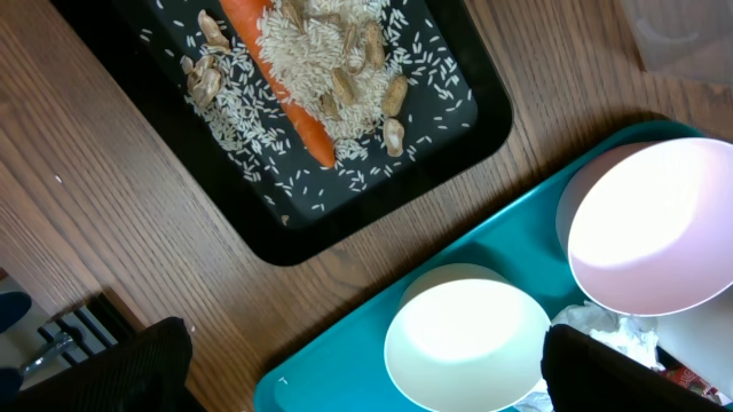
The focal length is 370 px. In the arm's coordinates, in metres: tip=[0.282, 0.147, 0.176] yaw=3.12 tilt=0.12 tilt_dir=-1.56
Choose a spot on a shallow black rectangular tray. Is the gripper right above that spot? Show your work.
Shallow black rectangular tray: pixel (103, 18)
Where the gripper would land: (367, 170)
Offset right in the picture ~ -0.167 m
Offset up in the picture ~ 0.096 m
Picture right, in the arm's axes = (cos(yaw), sin(yaw)) = (cos(3.12), sin(3.12)) = (-1.000, 0.022)
Picture up, in the arm's axes = (-sin(yaw), cos(yaw)) = (-0.022, -1.000)
Move = offset right * picture right + offset up * picture up = -0.167 * (-1.000, 0.022) + 0.096 * (-0.022, -1.000) = (0.165, -0.100) m
Target = tip + move = (0.282, 0.147) + (0.165, -0.100) = (0.447, 0.047) m
Length of the move = sqrt(0.165**2 + (-0.100)**2) = 0.193 m
Lined up (within 0.02 m)? 0.193 >= 0.02, so no
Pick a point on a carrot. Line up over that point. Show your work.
Carrot: pixel (318, 148)
Where the gripper would land: (367, 170)
Offset right in the picture ~ -0.032 m
Offset up in the picture ~ 0.017 m
Picture right, in the arm's axes = (cos(yaw), sin(yaw)) = (cos(3.12), sin(3.12)) = (-1.000, 0.022)
Picture up, in the arm's axes = (-sin(yaw), cos(yaw)) = (-0.022, -1.000)
Move = offset right * picture right + offset up * picture up = -0.032 * (-1.000, 0.022) + 0.017 * (-0.022, -1.000) = (0.032, -0.018) m
Target = tip + move = (0.282, 0.147) + (0.032, -0.018) = (0.314, 0.129) m
Length of the move = sqrt(0.032**2 + (-0.018)**2) = 0.037 m
Lined up already (within 0.02 m)? 0.037 >= 0.02, so no
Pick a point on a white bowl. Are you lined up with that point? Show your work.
White bowl: pixel (464, 342)
Where the gripper would land: (367, 170)
Offset right in the picture ~ 0.082 m
Offset up in the picture ~ -0.145 m
Picture right, in the arm's axes = (cos(yaw), sin(yaw)) = (cos(3.12), sin(3.12)) = (-1.000, 0.022)
Picture up, in the arm's axes = (-sin(yaw), cos(yaw)) = (-0.022, -1.000)
Move = offset right * picture right + offset up * picture up = 0.082 * (-1.000, 0.022) + (-0.145) * (-0.022, -1.000) = (-0.079, 0.147) m
Target = tip + move = (0.282, 0.147) + (-0.079, 0.147) = (0.203, 0.294) m
Length of the move = sqrt((-0.079)**2 + 0.147**2) = 0.167 m
Lined up (within 0.02 m)? 0.167 >= 0.02, so no
